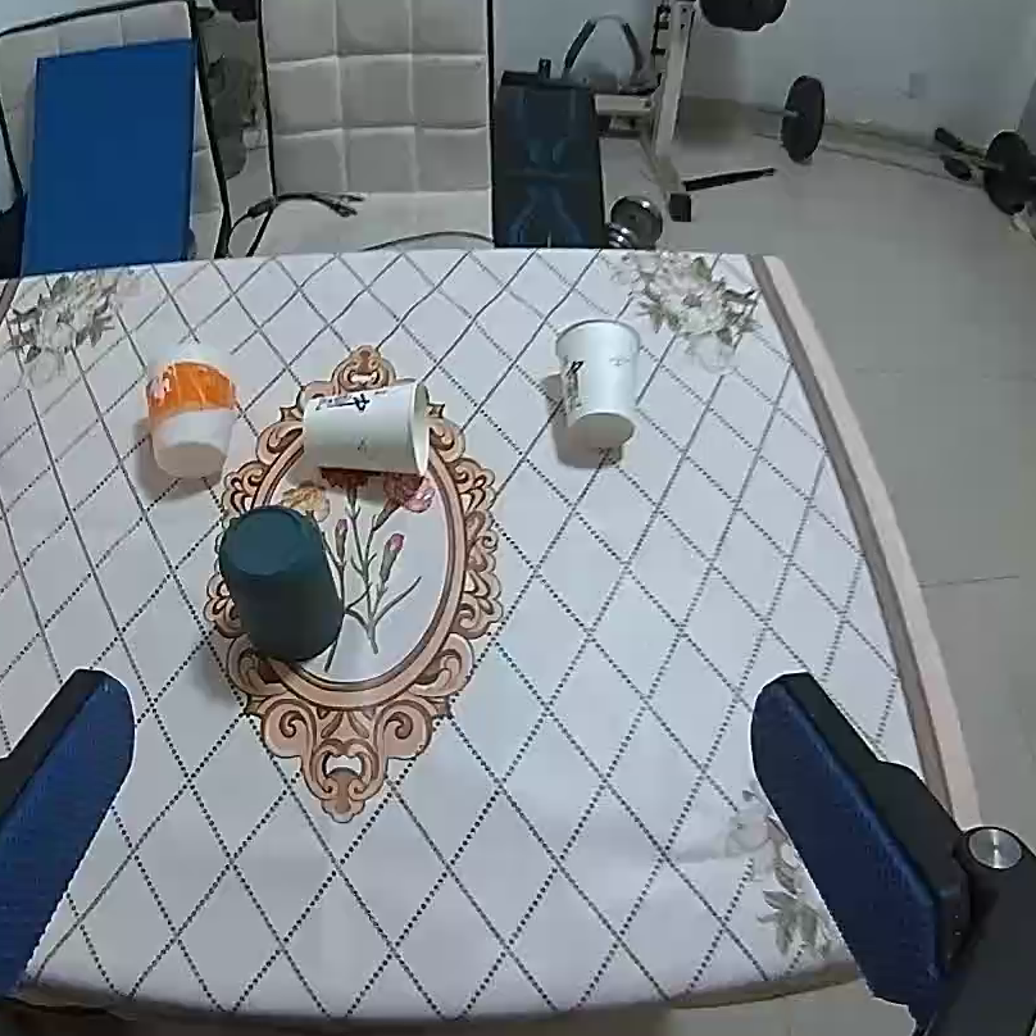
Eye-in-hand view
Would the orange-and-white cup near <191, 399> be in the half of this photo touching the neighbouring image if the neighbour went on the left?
Yes.
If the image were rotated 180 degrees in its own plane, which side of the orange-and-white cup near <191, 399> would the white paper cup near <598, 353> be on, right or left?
Left.
